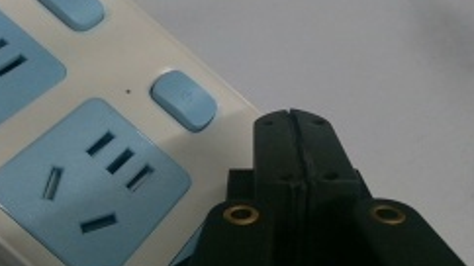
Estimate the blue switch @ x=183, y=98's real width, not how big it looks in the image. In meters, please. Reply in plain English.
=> Measured across, the blue switch @ x=183, y=98 comes to 0.012 metres.
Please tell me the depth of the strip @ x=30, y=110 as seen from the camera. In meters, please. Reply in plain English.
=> The image puts the strip @ x=30, y=110 at a depth of 0.100 metres.
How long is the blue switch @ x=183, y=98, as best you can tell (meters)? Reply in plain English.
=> End to end, the blue switch @ x=183, y=98 spans about 0.019 metres.
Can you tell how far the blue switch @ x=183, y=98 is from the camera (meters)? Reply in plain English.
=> The distance between the lens and the blue switch @ x=183, y=98 is 0.116 metres.
